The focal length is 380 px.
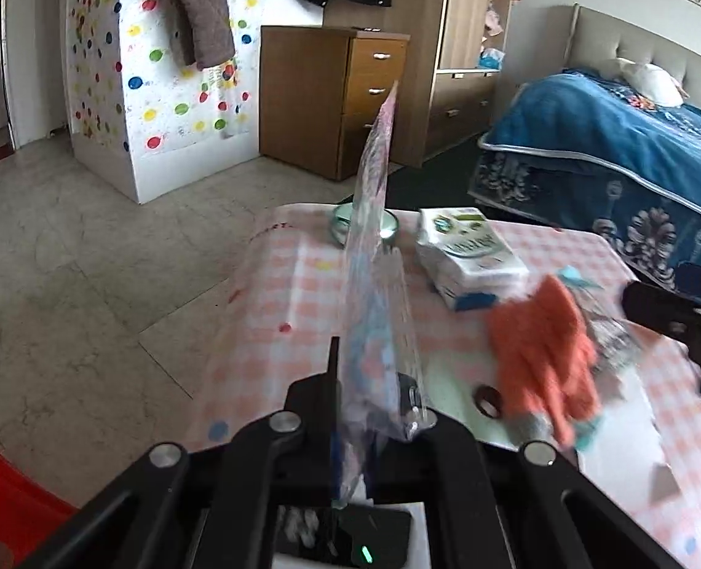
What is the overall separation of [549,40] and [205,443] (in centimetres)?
270.0

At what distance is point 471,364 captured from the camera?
0.246 m

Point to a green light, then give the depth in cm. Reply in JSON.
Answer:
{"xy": [367, 554], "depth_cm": 13.8}

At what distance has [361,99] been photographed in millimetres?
1278

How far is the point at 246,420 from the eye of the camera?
0.207 metres

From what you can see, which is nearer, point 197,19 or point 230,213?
point 197,19

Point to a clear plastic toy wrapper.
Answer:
(375,273)

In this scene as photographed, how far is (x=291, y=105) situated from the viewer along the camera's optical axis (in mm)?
1356

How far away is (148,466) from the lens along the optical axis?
58 millimetres

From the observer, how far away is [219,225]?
45.29 inches

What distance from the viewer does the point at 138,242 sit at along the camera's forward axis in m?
1.044

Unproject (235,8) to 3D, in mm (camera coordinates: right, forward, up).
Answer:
(-432, 1085, 1016)

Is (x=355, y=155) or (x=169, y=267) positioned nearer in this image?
(x=169, y=267)

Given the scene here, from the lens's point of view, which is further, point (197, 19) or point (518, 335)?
point (197, 19)

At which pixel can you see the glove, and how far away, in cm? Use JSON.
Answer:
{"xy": [541, 353], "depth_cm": 20.7}

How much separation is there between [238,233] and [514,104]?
34.70 inches

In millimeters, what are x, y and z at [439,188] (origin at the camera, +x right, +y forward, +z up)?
(355, 1440, 375)

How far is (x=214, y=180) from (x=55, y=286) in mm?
755

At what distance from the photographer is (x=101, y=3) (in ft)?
2.596

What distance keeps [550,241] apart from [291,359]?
0.336 metres
